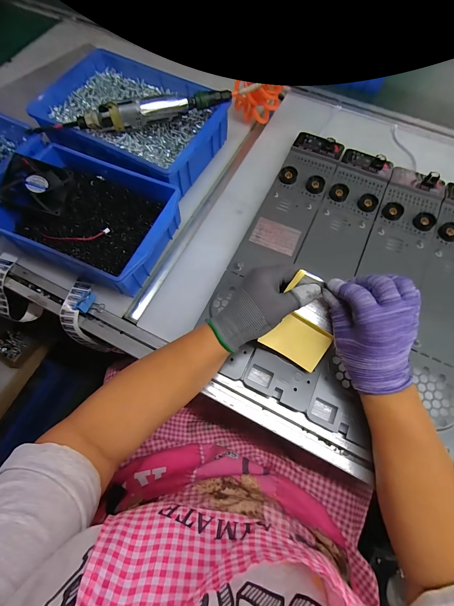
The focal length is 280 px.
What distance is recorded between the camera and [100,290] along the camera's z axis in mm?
442

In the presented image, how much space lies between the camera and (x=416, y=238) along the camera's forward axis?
453 millimetres

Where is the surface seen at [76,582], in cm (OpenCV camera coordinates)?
(-9.5, 17.7, 17.8)

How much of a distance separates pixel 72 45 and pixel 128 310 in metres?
0.670

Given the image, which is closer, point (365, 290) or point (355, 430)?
point (365, 290)

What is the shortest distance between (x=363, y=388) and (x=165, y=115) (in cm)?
49.1

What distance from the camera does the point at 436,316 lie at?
16.52 inches

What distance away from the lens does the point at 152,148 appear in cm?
47.5

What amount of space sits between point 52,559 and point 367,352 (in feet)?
1.049

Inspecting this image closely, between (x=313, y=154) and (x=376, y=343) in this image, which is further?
(x=313, y=154)

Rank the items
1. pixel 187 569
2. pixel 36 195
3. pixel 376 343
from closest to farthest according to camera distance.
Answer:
1. pixel 187 569
2. pixel 376 343
3. pixel 36 195

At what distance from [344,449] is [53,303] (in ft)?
1.521

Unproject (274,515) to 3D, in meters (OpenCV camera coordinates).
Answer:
(0.056, 0.250, 0.330)

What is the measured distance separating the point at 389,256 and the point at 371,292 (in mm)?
190

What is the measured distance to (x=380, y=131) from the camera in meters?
0.539

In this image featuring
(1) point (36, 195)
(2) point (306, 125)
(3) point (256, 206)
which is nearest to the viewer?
(1) point (36, 195)

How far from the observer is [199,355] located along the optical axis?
1.084ft

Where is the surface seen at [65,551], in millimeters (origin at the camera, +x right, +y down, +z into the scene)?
(-123, 189, 214)

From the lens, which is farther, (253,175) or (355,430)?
(253,175)

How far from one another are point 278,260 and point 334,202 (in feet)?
0.500

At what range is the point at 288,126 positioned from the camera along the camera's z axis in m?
0.552

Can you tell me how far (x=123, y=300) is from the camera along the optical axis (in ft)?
1.456

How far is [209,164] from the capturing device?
0.534 m
